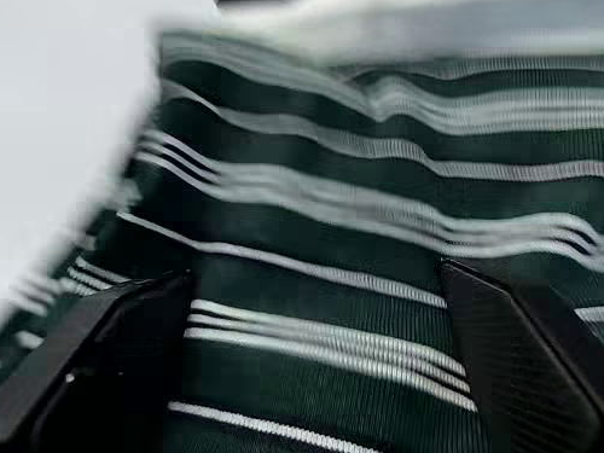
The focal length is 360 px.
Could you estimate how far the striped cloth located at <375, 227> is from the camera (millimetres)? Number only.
106
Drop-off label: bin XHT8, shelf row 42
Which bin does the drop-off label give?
Bin XHT8
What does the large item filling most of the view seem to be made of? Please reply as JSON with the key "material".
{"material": "fabric"}
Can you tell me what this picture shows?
A close-up of dark green fabric with white stripes lying in soft folds, with the black fingers of a gripper at the lower left and right and a pale surface beyond.
